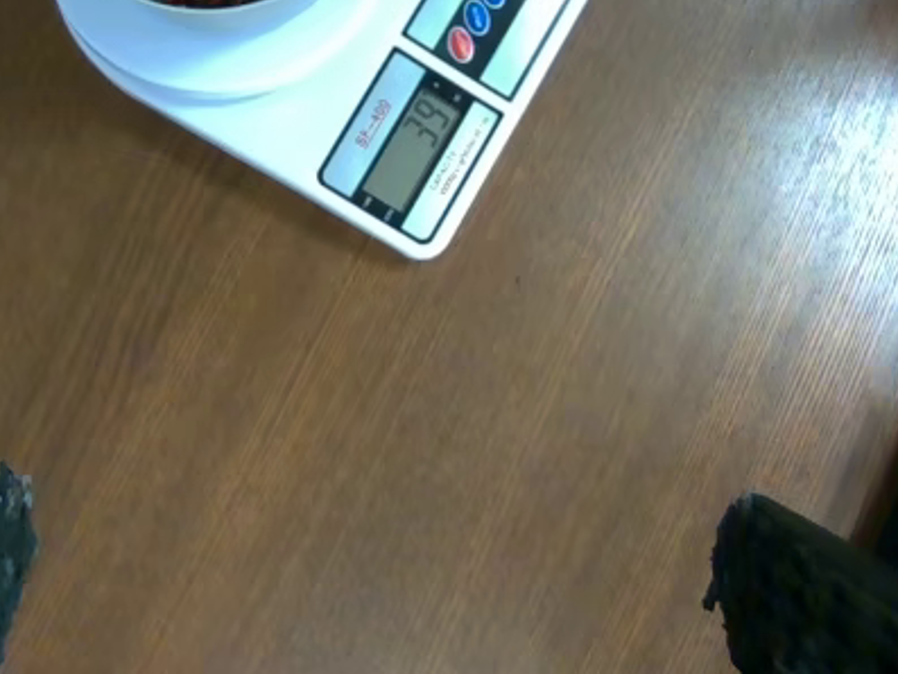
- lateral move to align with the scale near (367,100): 0.8 centimeters left
